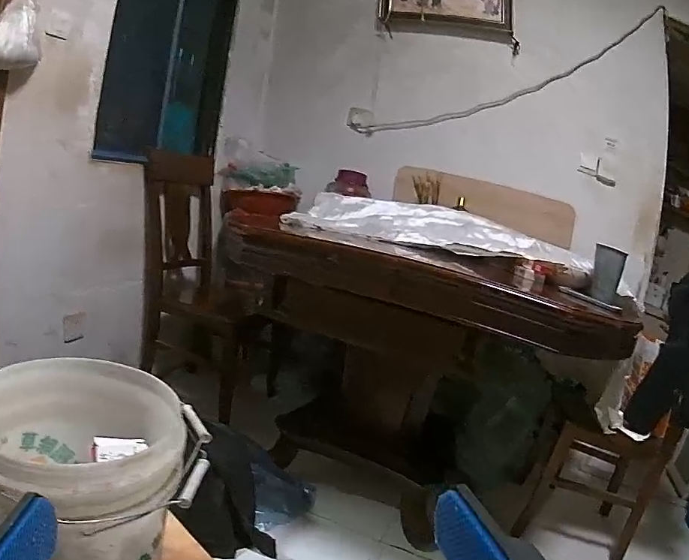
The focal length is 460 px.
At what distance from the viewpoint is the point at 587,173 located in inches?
65.72

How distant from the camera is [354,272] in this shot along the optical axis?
0.797 meters

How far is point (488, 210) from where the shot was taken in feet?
5.840

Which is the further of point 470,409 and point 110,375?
point 470,409

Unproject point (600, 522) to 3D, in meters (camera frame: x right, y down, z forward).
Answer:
(0.989, 0.796, 1.319)

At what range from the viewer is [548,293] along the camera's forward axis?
3.169 ft

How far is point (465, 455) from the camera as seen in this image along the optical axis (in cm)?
137.4

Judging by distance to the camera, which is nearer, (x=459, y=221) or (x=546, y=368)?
(x=459, y=221)

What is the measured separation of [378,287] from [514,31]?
5.245 ft

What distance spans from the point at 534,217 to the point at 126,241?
154.3 centimetres

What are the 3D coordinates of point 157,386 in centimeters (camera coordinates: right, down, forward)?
(-21.2, 12.0, 48.3)

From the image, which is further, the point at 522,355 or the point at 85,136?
the point at 522,355

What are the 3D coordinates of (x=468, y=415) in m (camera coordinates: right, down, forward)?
(0.408, 0.410, 1.388)

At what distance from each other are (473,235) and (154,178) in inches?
42.55

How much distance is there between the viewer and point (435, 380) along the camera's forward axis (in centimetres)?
119.0

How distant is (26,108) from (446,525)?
1366 millimetres

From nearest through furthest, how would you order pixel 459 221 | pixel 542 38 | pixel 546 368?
pixel 459 221 → pixel 546 368 → pixel 542 38

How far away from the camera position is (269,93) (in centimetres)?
210.9

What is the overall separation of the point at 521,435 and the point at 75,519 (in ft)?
4.567

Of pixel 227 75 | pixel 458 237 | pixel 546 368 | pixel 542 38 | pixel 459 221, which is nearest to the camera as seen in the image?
pixel 458 237

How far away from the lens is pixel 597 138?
64.44 inches

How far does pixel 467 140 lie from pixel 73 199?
4.919 ft

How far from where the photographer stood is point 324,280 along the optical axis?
821 millimetres
